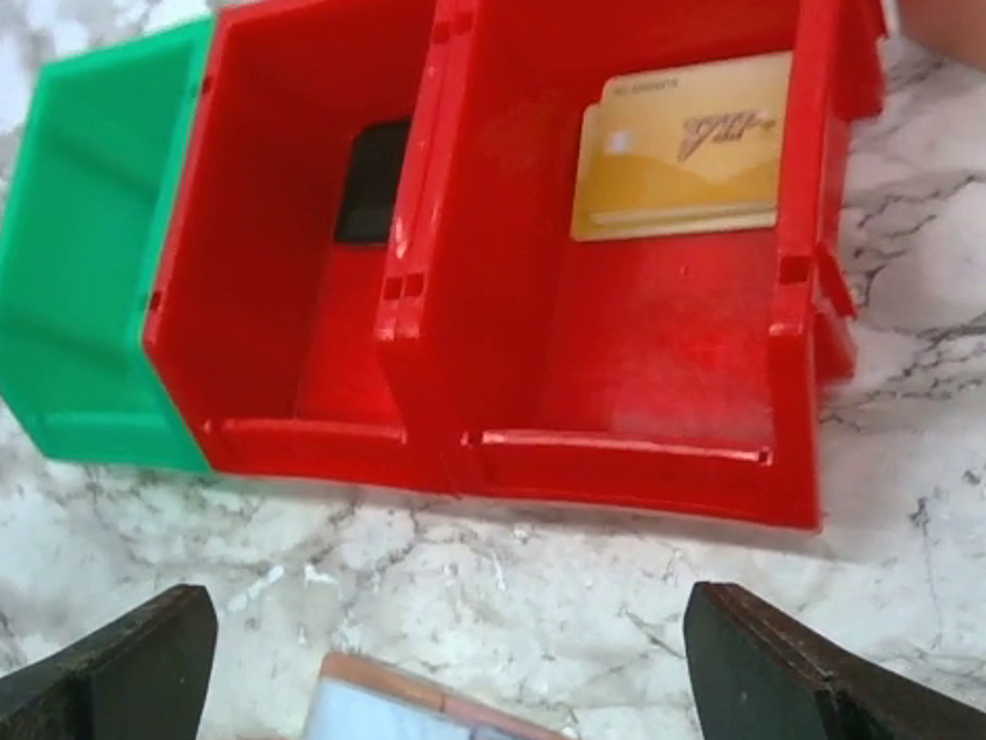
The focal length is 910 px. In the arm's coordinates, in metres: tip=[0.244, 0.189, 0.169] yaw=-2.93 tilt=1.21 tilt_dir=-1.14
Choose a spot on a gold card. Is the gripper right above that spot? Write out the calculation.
Gold card: at (678, 149)
Spot straight below the gripper: (729, 665)
Gap right in the image ≈ 0.002 m
Gap up in the image ≈ 0.179 m
Image right, in the arm's axes = (cos(yaw), sin(yaw)) = (cos(-2.93), sin(-2.93)) = (-0.978, -0.210)
Image up, in the arm's axes = (-sin(yaw), cos(yaw)) = (0.210, -0.978)
Move = gap right * image right + gap up * image up = 0.002 * (-0.978, -0.210) + 0.179 * (0.210, -0.978) = (0.036, -0.175) m
New position = tip + move = (0.244, 0.189) + (0.036, -0.175) = (0.280, 0.014) m
Length of the move = sqrt(0.036^2 + (-0.175)^2) = 0.179 m
Lined up (within 0.02 m)? 0.179 >= 0.02, so no
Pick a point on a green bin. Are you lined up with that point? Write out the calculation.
Green bin: at (113, 99)
Spot straight below the gripper: (729, 665)
Gap right in the image ≈ -0.244 m
Gap up in the image ≈ 0.266 m
Image right, in the arm's axes = (cos(yaw), sin(yaw)) = (cos(-2.93), sin(-2.93)) = (-0.978, -0.210)
Image up, in the arm's axes = (-sin(yaw), cos(yaw)) = (0.210, -0.978)
Move = gap right * image right + gap up * image up = -0.244 * (-0.978, -0.210) + 0.266 * (0.210, -0.978) = (0.294, -0.209) m
New position = tip + move = (0.244, 0.189) + (0.294, -0.209) = (0.538, -0.020) m
Length of the move = sqrt(0.294^2 + (-0.209)^2) = 0.361 m
Lined up (within 0.02 m)? 0.361 >= 0.02, so no
